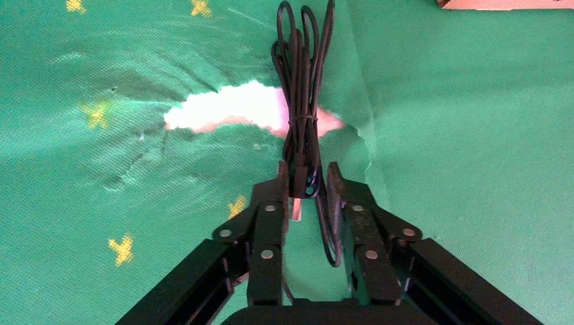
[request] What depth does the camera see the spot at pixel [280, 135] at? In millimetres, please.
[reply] Depth: 202 millimetres.
